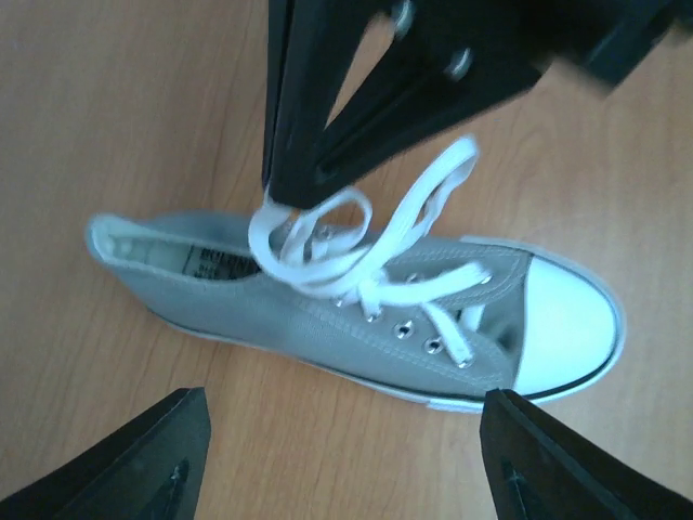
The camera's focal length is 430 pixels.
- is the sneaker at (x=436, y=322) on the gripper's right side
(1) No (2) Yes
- 2
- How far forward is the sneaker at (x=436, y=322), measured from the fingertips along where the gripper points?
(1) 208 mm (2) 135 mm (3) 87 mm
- 3
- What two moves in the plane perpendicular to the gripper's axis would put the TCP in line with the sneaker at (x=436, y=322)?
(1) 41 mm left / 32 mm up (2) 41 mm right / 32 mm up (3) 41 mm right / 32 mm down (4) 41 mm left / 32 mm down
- 3
